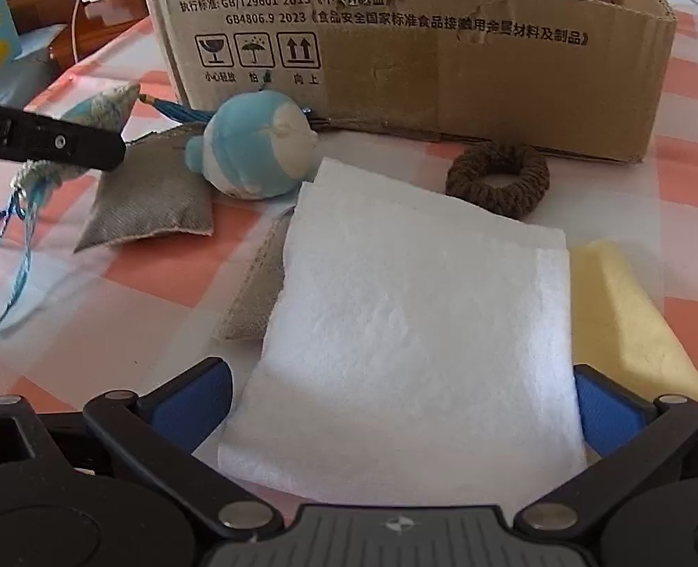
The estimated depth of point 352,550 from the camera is 5.4 centimetres.
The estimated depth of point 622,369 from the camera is 13.0 centimetres.
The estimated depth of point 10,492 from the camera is 5.7 centimetres.
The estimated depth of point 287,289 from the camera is 14.9 centimetres.
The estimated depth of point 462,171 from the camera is 21.1 centimetres.
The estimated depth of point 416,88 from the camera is 22.3 centimetres.
